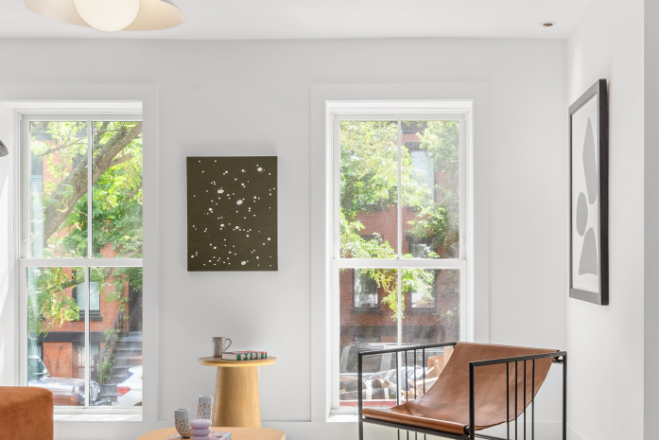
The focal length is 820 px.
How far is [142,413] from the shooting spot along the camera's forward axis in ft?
17.2

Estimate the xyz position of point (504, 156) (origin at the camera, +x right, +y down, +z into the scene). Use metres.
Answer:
(1.10, -0.39, 5.12)

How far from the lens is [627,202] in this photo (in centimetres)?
369

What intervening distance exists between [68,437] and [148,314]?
0.93m

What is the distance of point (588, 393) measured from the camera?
4.39m

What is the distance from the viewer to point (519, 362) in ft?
13.2

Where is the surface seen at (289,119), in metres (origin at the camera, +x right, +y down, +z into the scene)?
(-0.24, -0.62, 5.26)

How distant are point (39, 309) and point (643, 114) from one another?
394cm

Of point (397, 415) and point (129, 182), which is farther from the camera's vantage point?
point (129, 182)

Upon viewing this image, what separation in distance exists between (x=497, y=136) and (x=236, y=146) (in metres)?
1.64

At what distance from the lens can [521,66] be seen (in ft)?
17.0

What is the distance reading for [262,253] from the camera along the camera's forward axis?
17.0ft

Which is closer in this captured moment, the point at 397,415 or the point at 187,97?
the point at 397,415

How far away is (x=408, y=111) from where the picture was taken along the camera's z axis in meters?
5.38

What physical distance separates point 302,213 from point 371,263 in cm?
56

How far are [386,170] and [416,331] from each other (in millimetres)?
1071

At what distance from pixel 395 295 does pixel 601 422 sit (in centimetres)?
166

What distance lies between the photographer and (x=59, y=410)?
5386 millimetres

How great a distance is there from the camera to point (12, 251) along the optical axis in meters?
5.46

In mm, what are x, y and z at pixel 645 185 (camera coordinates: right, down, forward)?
(1343, -143, 3415)
